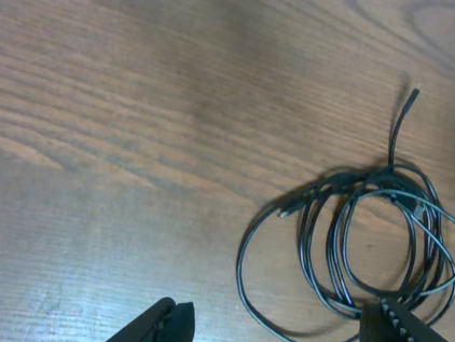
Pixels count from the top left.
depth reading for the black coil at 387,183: 36 cm
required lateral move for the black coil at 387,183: Right
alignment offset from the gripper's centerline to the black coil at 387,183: Right 11 cm and down 8 cm
